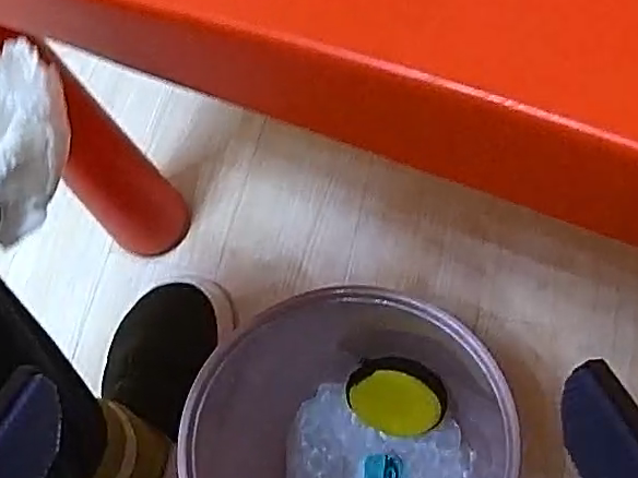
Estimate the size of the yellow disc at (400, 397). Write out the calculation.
Physical size ≈ 7.7 cm
Edge pixels: (347, 397), (445, 397)
Size in pixels = 445 − 347 = 98 px
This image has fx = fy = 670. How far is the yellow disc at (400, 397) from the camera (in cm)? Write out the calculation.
Distance = focal length × physical size ÷ size in pixels = 670 × 7.7 ÷ 98 = 52.6 cm
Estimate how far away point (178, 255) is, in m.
0.707
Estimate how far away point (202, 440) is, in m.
0.419
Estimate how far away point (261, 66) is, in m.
0.198
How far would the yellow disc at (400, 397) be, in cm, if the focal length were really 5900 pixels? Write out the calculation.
Distance = focal length × physical size ÷ size in pixels = 5900 × 7.7 ÷ 98 = 463.6 cm
